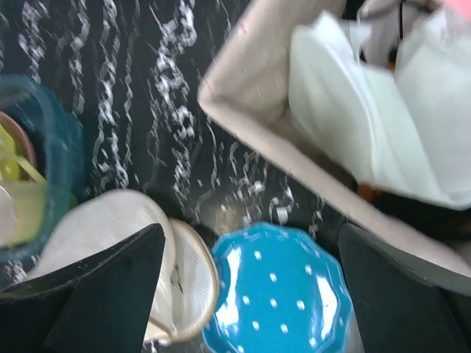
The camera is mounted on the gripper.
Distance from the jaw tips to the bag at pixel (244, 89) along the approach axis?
about 148 mm

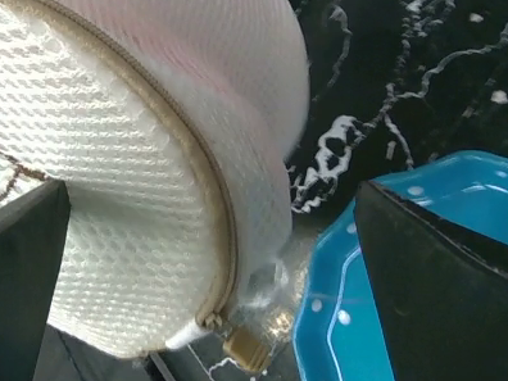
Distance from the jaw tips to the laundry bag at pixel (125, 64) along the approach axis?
about 12 mm

